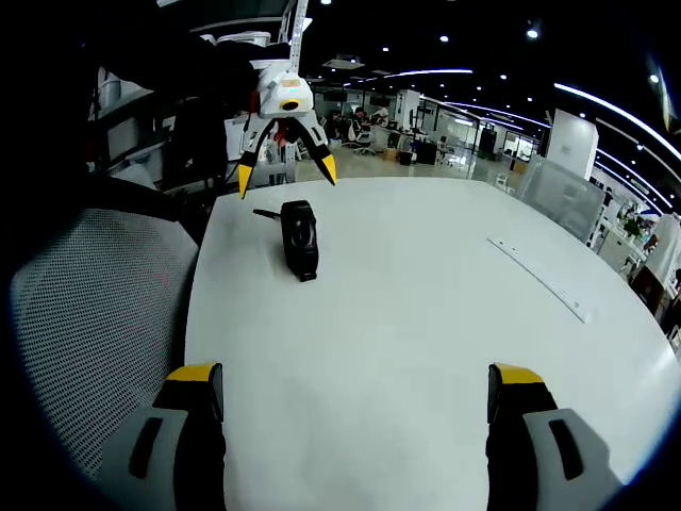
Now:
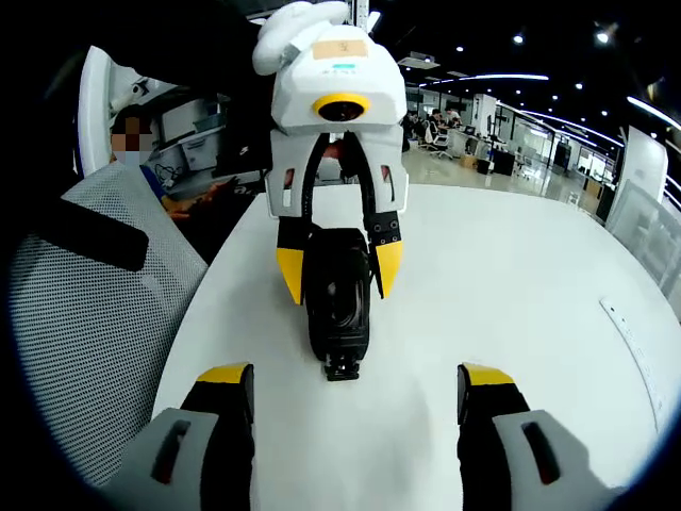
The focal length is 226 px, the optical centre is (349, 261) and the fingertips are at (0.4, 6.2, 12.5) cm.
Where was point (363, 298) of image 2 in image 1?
[311, 233]
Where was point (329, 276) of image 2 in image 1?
[296, 216]
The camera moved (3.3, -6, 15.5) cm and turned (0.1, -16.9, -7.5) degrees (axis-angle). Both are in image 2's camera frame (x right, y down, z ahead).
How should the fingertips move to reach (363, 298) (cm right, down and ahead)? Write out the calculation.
Match in image 1: (311, 233)
Lens distortion: small
Corrected for the turn = (311, 233) rotated by (-0.1, 16.9, 7.5) degrees = (382, 233)
Disparity in y = 233 - 298 = -65 px
Pixels from centre = 233 - 261 = -28 px
Depth = (focal length · move down - pixels from centre · move ahead) / disparity = (226 · (-6) - (-28) · 15.5) / (-65) = (-1356 - (-434)) / (-65) = -922 / (-65) = 14.2 cm
Right of the camera = (x - centre x) · depth / focal length = (363 - 349) · 14.2 / 226 = 0.9 cm
Down from the camera = (y - centre y) · depth / focal length = (298 - 261) · 14.2 / 226 = 2.3 cm
Offset = (right, down, depth) - fingertips = (0.9, 2.3, 14.2) - (0.4, 6.2, 12.5) = (0.5, -3.9, 1.7) cm
If I closed now, would that point be between the fingertips? no
